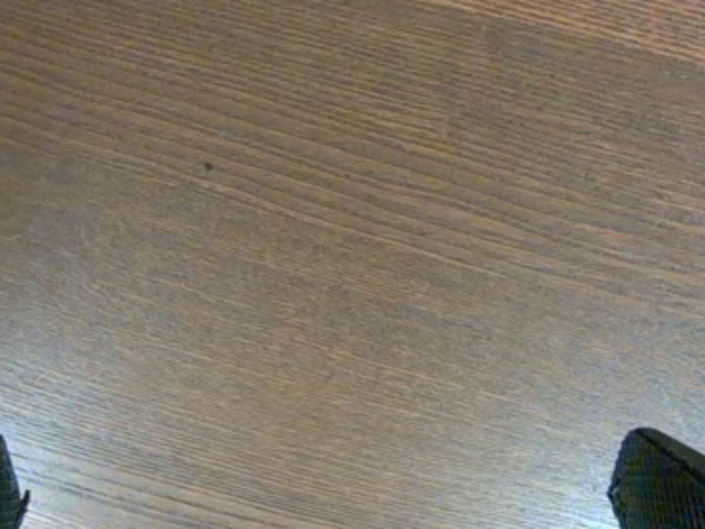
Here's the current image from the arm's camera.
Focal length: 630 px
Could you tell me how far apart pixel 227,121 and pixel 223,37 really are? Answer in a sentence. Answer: The real-world distance between pixel 227,121 and pixel 223,37 is approximately 3.7 cm.
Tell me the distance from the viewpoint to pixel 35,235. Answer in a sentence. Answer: By my estimate, pixel 35,235 is 29.1 cm from the camera.
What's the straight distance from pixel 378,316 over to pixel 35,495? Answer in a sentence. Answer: Pixel 35,495 lies at a distance from pixel 378,316 of about 19.4 cm.
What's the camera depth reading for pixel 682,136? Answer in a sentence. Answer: Along the camera's viewing axis, pixel 682,136 is 26.6 cm out.
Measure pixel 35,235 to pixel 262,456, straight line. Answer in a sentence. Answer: Pixel 35,235 and pixel 262,456 sit about 15.0 cm from each other.
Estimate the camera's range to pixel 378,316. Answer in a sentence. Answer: In camera coordinates, pixel 378,316 has a depth of 28.5 cm.
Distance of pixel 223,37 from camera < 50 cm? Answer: Yes
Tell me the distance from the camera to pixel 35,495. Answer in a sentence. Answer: The estimated depth of pixel 35,495 from the camera is 30.9 cm.
